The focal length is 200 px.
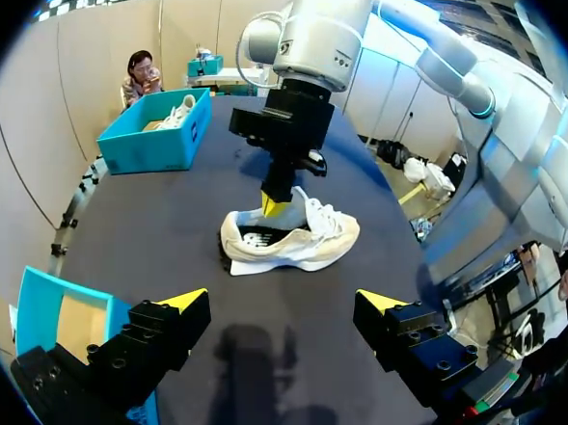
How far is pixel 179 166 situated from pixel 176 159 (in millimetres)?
25

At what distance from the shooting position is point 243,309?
0.329m

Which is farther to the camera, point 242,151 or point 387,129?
point 387,129

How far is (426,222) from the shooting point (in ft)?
3.604

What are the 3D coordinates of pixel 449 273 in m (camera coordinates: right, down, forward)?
(0.701, 0.253, 0.621)

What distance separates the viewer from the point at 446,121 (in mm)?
1855

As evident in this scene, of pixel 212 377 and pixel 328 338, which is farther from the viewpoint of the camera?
pixel 328 338

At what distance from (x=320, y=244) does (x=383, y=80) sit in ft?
7.538

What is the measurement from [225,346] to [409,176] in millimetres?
2513

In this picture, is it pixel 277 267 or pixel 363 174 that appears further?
pixel 363 174

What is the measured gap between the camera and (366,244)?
18.18 inches

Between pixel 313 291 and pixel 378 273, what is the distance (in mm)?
163

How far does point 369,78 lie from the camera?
1747mm

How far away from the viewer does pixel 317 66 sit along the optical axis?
6.69 inches

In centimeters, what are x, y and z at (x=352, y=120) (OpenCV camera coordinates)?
(83.0, -111.4, 220.3)

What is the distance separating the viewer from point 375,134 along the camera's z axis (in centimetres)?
228.5

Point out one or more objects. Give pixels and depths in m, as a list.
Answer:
- shoe (290, 242): 0.323 m

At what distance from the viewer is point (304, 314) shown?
0.339 m
